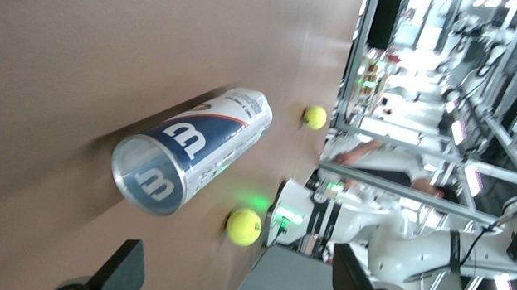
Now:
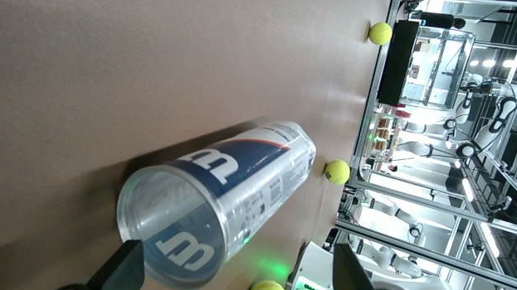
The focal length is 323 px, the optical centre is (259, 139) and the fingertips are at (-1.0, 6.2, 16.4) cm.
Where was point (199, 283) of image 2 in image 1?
[167, 214]
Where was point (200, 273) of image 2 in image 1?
[165, 206]
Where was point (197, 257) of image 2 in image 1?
[161, 189]
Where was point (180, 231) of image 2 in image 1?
[152, 167]
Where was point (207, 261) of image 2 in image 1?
[168, 194]
